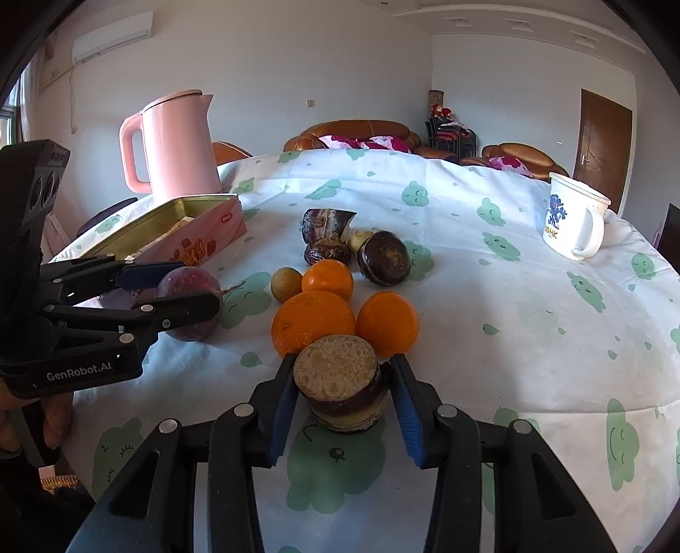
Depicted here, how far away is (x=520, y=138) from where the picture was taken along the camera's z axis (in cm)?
269.6

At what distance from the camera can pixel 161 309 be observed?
0.362 ft

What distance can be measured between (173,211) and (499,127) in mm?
4405

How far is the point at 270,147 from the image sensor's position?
7.850 feet

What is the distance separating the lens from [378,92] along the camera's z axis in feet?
9.237

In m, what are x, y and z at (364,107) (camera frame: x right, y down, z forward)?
(0.285, -2.456, 2.823)

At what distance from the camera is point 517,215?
0.324 meters

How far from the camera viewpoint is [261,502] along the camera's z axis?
8.4cm

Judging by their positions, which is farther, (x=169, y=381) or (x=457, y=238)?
(x=457, y=238)

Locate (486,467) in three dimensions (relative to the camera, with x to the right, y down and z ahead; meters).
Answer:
(0.070, 0.085, 0.092)

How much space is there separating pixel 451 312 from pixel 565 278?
0.168 metres

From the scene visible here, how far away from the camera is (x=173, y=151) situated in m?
0.324

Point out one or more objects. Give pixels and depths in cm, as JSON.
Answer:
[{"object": "small orange", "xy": [327, 279], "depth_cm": 16.5}, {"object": "big orange", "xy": [312, 323], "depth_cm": 12.8}]

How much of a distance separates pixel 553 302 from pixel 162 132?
1.898 ft

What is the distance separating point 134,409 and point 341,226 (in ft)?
0.734

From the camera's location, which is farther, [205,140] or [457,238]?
[205,140]

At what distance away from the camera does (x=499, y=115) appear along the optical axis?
9.064 feet

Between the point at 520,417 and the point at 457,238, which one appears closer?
the point at 520,417
